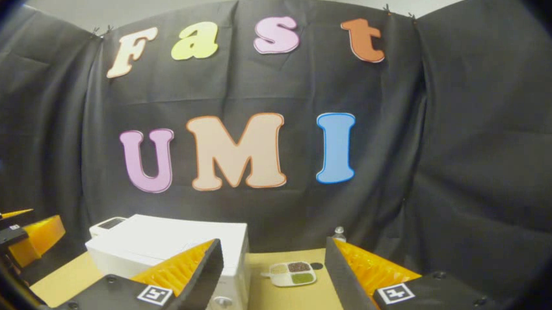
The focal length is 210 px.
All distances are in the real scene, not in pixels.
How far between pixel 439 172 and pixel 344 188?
1.343 ft

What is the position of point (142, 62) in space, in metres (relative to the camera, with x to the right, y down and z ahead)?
(-0.620, -0.489, 0.718)

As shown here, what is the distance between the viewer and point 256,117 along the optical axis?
0.783m

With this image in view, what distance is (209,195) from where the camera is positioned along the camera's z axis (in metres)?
0.791

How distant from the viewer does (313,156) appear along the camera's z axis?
2.635 feet

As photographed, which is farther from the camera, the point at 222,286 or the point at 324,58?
the point at 324,58

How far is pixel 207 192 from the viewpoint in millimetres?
789

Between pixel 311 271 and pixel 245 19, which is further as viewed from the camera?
pixel 245 19

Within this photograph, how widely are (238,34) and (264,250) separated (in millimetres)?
1094

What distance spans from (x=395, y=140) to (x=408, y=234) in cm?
49.5

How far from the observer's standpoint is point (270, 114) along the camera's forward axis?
78.6 cm

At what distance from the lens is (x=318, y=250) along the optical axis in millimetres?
813

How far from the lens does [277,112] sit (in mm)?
789

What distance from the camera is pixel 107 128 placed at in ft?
2.406

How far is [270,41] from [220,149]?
1.888 ft

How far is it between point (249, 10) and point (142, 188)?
1.071 metres

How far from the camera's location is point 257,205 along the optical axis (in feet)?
2.643

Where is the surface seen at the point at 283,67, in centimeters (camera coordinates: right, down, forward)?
(3.0, -40.5, 78.2)

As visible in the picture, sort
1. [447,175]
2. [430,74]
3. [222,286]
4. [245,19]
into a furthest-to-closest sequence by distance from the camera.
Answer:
[245,19], [430,74], [447,175], [222,286]

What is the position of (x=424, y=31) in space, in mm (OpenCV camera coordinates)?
(744, -701, 646)

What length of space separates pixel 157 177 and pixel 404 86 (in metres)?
1.165

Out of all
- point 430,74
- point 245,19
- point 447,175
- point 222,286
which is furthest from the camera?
point 245,19
